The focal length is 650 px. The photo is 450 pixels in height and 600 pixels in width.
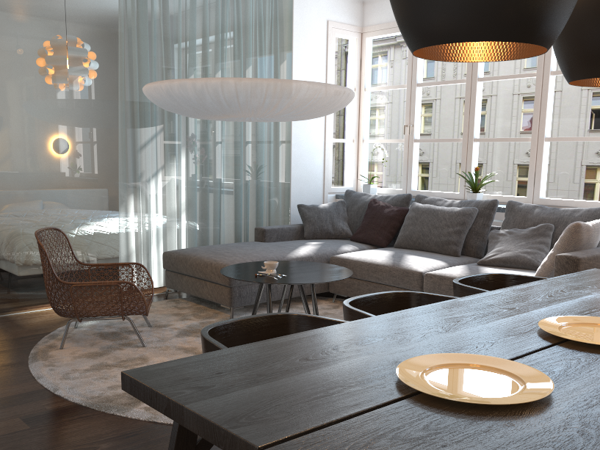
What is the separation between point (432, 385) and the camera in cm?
147

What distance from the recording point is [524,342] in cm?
184

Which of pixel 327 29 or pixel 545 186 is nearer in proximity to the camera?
pixel 327 29

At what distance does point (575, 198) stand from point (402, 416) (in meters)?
62.2

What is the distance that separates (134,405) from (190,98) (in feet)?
6.40

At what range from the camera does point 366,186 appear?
668cm

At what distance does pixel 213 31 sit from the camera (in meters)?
5.77

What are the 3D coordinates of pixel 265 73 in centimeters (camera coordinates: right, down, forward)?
(-32, -141, 618)

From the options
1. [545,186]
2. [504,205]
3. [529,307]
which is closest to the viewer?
[529,307]

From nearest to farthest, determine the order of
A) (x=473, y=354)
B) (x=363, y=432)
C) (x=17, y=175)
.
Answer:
1. (x=363, y=432)
2. (x=473, y=354)
3. (x=17, y=175)

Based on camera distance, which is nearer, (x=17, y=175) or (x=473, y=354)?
(x=473, y=354)

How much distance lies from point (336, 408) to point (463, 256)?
4.05 m

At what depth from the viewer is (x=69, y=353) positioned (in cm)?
384

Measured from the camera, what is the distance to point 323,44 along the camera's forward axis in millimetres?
6622

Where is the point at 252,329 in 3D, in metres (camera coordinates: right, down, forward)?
(-0.15, 0.34, 2.12)

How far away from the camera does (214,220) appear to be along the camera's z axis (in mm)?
5933

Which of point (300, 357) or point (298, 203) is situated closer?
point (300, 357)

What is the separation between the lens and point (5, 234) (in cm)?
473

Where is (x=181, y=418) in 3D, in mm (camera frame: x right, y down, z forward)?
(-247, 403, 1329)

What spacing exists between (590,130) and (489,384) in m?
62.0

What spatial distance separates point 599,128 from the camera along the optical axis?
187 ft

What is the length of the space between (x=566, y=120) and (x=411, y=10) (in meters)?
63.2

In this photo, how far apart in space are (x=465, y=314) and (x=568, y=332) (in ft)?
1.10
